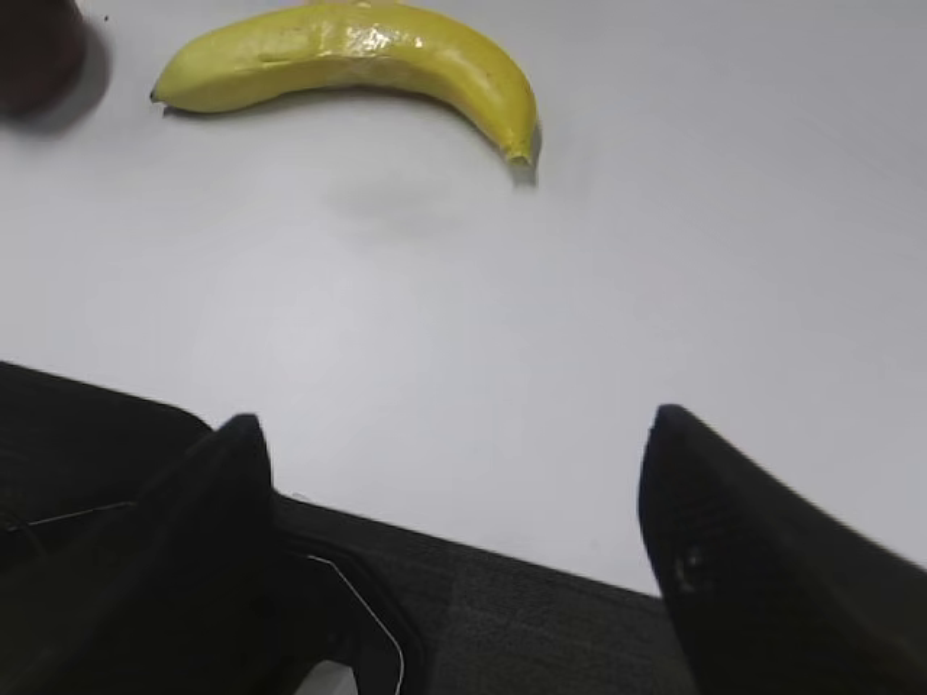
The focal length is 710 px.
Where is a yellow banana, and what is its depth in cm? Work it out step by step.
Location: (400, 47)
Opposite edges: (192, 42), (532, 94)
Size in pixels = sqrt((532 - 192)^2 + (94 - 42)^2) = 344 px
Real size ≈ 15.1 cm
Distance from the camera = focal length * real size / size in pixels = 710 * 15.1 / 344 = 31.2 cm
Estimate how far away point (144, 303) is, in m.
0.309
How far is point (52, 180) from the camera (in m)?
0.327
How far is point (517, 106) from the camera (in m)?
0.304
